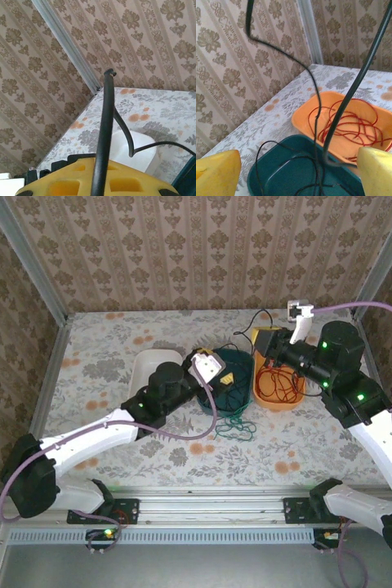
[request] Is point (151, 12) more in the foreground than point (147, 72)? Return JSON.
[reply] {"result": true}
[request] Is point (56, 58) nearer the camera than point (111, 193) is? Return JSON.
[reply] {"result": false}
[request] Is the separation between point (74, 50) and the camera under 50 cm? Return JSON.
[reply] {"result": false}
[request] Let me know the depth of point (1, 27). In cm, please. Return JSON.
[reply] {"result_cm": 71}
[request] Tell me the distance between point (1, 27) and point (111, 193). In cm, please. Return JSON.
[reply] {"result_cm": 80}
